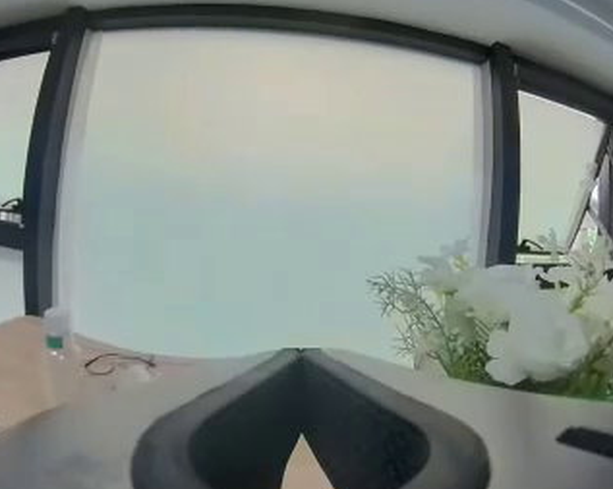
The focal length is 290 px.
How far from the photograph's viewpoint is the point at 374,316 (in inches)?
40.07

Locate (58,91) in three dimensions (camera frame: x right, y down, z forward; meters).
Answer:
(-0.875, -0.516, 0.745)

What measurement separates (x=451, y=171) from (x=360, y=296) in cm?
56.2

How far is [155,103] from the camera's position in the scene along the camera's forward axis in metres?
0.86

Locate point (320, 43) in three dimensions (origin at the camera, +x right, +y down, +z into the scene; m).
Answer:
(0.055, -0.713, 0.893)

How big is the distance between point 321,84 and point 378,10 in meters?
0.32

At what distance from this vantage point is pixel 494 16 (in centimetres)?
70.3

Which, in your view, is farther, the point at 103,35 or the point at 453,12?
the point at 103,35

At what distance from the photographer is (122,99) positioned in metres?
0.84

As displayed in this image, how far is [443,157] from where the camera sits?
0.98 metres

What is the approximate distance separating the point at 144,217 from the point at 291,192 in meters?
0.51

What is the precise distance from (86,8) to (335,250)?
1.30 meters

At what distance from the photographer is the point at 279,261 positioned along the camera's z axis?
0.96 m

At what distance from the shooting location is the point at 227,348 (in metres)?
0.98

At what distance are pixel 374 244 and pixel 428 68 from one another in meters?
0.70

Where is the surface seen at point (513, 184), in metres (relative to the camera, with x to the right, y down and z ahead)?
(0.745, -0.197, 0.918)

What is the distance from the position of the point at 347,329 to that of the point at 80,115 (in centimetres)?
124.0

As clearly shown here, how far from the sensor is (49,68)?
0.72 metres

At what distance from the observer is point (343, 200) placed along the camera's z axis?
961mm
